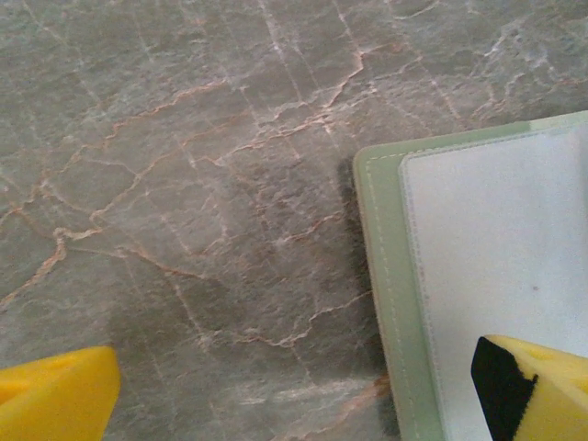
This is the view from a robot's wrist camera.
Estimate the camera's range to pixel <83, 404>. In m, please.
0.080
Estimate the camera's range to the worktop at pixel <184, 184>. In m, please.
0.110
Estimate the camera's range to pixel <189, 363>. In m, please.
0.113
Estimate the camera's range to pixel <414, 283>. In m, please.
0.114
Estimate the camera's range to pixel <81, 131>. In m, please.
0.107
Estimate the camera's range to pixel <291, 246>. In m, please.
0.112
